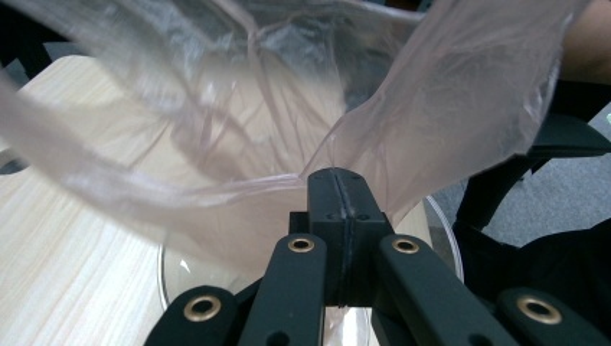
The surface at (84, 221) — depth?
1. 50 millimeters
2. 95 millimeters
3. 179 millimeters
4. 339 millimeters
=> 4. 339 millimeters
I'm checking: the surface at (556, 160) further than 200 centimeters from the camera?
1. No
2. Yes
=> 1. No
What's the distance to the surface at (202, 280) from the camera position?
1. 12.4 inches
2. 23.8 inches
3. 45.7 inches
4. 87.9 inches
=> 1. 12.4 inches
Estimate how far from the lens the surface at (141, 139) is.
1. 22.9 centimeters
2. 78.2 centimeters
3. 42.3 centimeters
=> 3. 42.3 centimeters
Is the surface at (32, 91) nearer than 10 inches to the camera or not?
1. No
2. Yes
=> 1. No
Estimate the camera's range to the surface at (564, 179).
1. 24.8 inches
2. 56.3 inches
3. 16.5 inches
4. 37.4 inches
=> 2. 56.3 inches
